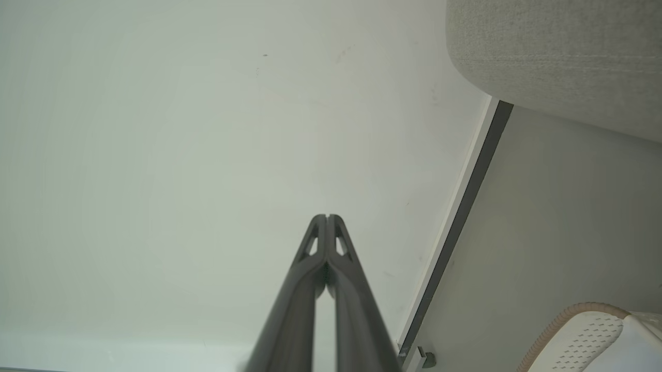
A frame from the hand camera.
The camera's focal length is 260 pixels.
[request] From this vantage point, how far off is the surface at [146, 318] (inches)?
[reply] 34.8 inches.
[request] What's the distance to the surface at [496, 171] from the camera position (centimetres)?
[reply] 66.6 centimetres.
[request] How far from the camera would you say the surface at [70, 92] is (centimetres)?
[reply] 52.1 centimetres.
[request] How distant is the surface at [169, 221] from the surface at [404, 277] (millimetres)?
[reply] 759 millimetres.
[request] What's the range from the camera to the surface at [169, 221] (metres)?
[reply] 0.704 metres.
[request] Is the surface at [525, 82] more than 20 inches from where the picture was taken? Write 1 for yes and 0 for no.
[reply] 0
